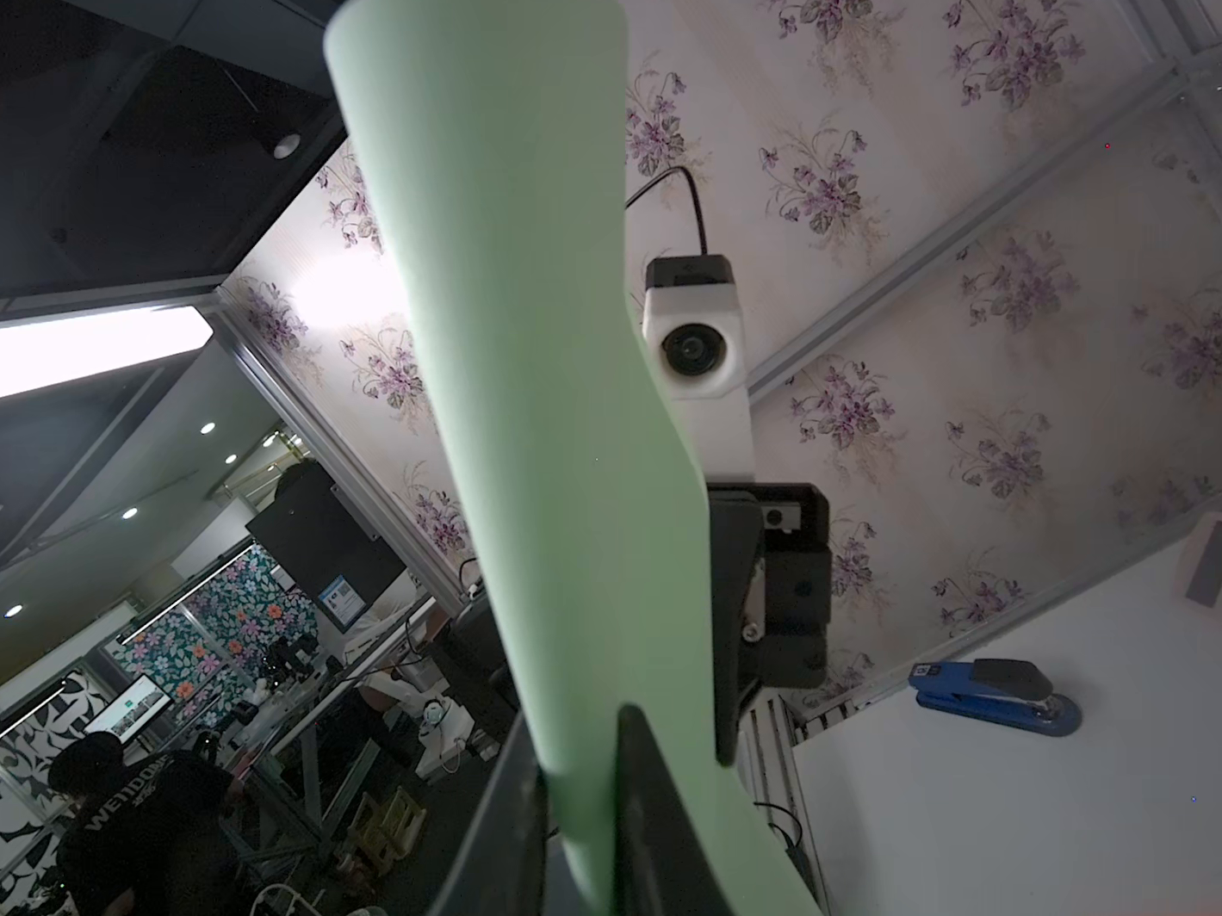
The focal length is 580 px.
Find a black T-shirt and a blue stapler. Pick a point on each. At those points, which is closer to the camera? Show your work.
Black T-shirt: at (152, 813), depth: about 225.2 cm
Blue stapler: at (996, 691), depth: about 58.7 cm
Depths: 58.7 < 225.2
Answer: blue stapler
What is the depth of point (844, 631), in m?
0.81
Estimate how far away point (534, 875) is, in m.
0.06
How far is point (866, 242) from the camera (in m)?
0.69
